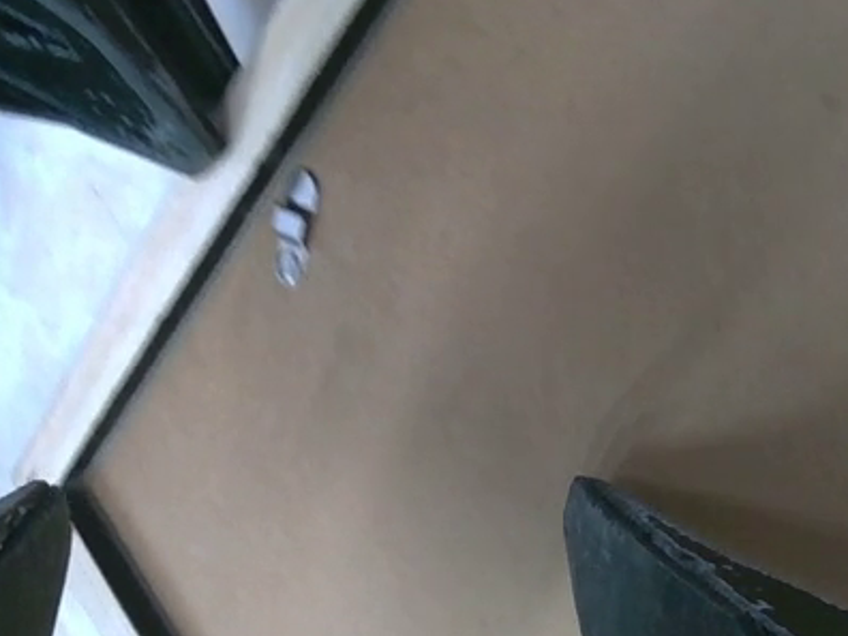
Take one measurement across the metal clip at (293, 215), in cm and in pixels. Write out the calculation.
Actual size ≈ 2.3 cm
Edges: (281, 284), (302, 170)
Size in the image = √((302 − 281)² + (284 − 170)²) = 116 px
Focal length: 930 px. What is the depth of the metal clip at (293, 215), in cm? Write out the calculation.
Depth = focal length × actual size ÷ size in the image = 930 × 2.3 ÷ 116 = 18.4 cm
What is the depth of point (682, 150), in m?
0.136
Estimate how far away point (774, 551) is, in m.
0.136
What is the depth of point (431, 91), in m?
0.161
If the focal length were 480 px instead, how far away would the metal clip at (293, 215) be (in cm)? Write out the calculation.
Depth = focal length × actual size ÷ size in the image = 480 × 2.3 ÷ 116 = 9.5 cm
